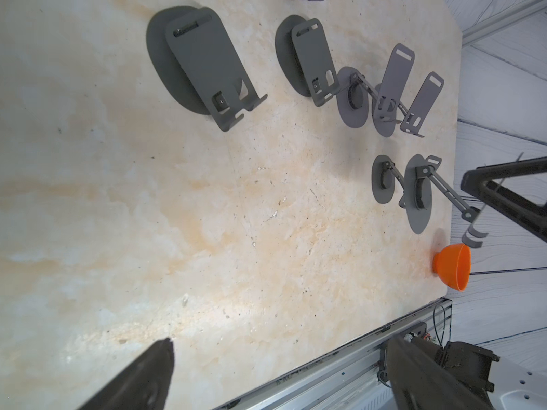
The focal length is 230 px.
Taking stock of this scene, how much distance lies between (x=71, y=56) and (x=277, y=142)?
0.598 ft

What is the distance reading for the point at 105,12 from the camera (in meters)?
0.175

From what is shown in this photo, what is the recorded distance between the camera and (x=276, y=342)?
27.3cm

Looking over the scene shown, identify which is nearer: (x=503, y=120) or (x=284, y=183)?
(x=284, y=183)

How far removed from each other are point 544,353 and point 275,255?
760 mm

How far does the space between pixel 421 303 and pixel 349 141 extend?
435 millimetres

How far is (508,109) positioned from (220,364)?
85.9 cm

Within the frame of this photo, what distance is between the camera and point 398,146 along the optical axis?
45.0cm

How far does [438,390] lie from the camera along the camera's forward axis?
5.9cm

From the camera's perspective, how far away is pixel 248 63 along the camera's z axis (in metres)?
0.248

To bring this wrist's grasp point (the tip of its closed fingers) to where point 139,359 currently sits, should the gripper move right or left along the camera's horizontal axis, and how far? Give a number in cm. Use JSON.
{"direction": "left", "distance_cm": 4.7}

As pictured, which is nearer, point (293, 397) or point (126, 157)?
point (126, 157)

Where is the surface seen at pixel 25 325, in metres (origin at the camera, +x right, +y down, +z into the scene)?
(-0.162, 0.074, 0.147)

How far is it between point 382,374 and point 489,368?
162 millimetres

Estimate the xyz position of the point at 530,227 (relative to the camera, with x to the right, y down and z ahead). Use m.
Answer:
(0.194, 0.016, 0.170)

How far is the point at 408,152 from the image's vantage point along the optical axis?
476 millimetres

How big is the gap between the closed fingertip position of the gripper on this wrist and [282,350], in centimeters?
22.0

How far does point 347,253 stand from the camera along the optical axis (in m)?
0.357

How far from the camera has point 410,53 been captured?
0.293 metres

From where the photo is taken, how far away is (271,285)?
268 mm

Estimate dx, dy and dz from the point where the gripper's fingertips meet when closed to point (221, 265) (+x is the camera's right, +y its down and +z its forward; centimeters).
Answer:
(-5.3, 0.3, 13.8)

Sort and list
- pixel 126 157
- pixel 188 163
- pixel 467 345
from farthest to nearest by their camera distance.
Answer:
1. pixel 467 345
2. pixel 188 163
3. pixel 126 157

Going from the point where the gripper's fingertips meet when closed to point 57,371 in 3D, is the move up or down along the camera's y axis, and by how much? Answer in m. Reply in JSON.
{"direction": "down", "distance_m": 0.054}

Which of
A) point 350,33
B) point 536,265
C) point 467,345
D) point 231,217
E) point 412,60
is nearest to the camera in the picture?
point 231,217

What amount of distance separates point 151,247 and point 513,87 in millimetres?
888

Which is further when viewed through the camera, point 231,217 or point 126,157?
point 231,217

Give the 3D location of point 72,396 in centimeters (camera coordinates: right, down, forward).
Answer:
(-14.6, 12.9, 15.9)
